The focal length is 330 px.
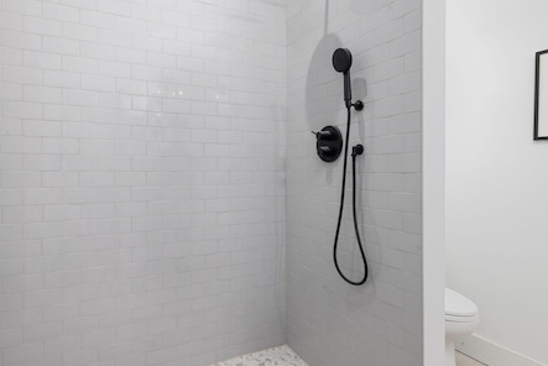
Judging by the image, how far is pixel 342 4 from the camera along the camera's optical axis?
1.77 m

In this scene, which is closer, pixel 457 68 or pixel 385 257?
pixel 385 257

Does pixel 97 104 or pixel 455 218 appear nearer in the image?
pixel 97 104

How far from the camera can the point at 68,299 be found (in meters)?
1.66

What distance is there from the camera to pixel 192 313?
1986mm

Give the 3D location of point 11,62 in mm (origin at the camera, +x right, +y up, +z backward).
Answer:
(-1299, 597, -1510)

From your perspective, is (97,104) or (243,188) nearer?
(97,104)

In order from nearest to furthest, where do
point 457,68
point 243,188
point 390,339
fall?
1. point 390,339
2. point 243,188
3. point 457,68

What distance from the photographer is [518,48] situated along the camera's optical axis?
216 centimetres

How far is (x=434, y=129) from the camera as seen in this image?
1.42 metres

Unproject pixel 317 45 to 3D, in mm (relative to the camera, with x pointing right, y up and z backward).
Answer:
(251, 826, -1978)

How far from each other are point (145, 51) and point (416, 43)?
4.58 ft

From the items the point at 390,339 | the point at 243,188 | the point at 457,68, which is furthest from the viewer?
the point at 457,68

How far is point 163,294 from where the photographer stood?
6.22ft

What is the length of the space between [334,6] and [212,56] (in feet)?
2.49

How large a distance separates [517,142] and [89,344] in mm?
2822

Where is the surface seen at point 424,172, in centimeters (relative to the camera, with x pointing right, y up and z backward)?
(61, 4, -140)

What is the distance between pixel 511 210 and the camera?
2212 mm

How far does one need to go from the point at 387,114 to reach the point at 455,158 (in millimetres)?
1314

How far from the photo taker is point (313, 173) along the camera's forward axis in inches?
79.8

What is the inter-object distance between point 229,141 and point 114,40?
2.82 feet

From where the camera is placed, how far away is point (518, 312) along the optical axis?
2157 mm

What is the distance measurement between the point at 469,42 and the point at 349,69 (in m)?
1.30
